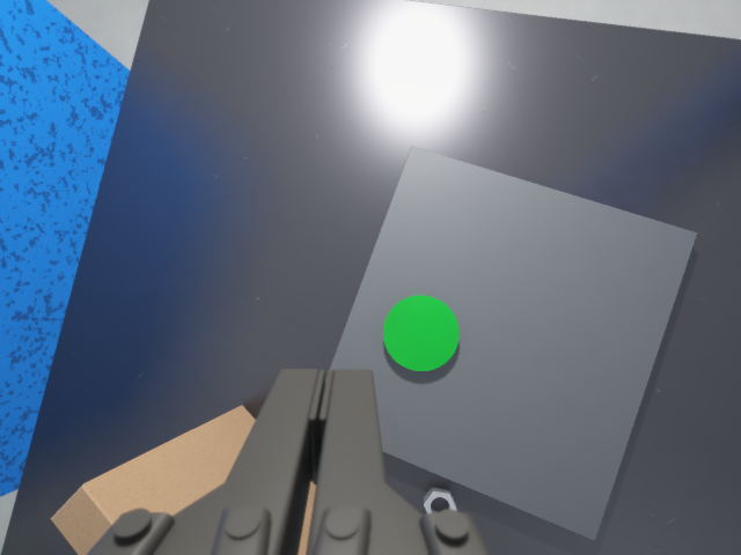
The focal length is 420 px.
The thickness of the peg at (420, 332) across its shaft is 5.1 cm.
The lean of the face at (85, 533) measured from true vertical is 90 deg.
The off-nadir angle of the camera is 9 deg.
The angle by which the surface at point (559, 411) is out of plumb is 90 deg.
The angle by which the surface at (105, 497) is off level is 90 deg.
